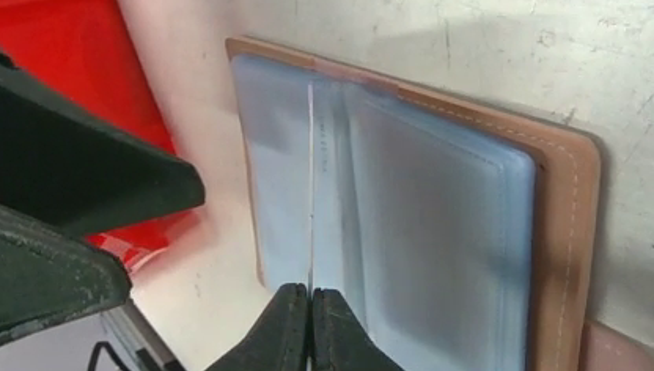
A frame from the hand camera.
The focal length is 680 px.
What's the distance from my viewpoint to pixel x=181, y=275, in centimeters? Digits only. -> 44
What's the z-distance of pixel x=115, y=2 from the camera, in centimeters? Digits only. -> 37
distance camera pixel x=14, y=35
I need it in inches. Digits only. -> 13
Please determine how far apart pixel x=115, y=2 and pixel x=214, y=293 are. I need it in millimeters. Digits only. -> 169
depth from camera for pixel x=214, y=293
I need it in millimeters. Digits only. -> 389
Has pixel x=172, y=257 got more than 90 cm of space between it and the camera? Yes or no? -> No
